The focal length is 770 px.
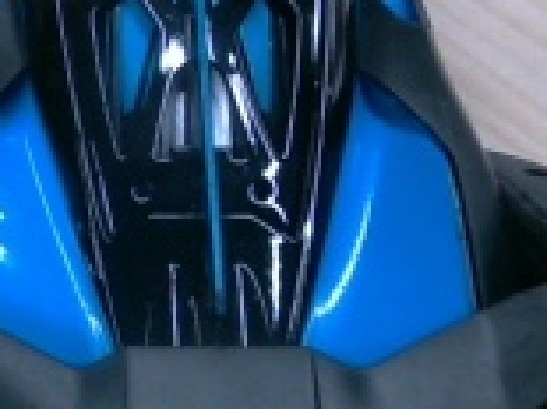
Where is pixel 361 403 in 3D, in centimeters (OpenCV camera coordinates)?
(0.6, 1.5, 6.3)

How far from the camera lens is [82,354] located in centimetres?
6.4

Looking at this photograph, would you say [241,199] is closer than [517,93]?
Yes

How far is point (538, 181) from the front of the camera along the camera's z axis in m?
0.089

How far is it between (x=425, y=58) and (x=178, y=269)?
35 mm

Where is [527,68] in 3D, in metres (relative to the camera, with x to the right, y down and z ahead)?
(0.040, -0.022, 0.132)

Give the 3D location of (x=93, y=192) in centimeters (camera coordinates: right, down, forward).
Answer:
(-1.7, -0.1, 7.0)

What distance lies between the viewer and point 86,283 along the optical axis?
0.067 m

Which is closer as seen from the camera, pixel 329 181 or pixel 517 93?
pixel 329 181

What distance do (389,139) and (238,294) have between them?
2.2 cm

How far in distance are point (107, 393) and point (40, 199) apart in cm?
2.0

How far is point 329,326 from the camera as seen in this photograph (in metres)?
0.070

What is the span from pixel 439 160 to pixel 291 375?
2.7 cm

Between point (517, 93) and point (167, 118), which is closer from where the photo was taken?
point (167, 118)

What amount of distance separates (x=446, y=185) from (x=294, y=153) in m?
0.015

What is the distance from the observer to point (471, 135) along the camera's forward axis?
0.081m

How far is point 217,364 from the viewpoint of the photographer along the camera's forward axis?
0.062 m

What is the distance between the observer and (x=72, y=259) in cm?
6.7

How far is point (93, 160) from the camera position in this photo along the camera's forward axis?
2.76 inches

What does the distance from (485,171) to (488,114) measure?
49 millimetres

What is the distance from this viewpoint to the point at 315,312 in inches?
2.76
